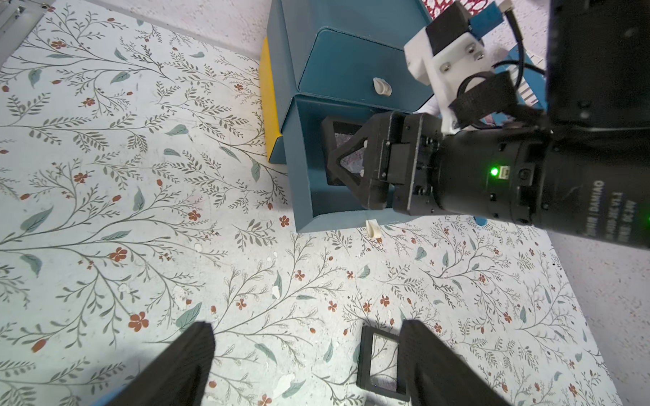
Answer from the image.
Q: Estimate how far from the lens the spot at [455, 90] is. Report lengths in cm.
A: Around 19.6 centimetres.
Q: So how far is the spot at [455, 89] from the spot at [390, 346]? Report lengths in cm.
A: Around 32.6 centimetres.
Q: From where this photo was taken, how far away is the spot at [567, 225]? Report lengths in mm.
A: Around 139 millimetres.
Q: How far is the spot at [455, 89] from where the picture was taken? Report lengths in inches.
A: Around 7.7 inches.
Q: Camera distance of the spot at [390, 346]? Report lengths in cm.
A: Around 36.1 centimetres.
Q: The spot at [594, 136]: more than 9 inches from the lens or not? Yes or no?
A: No.
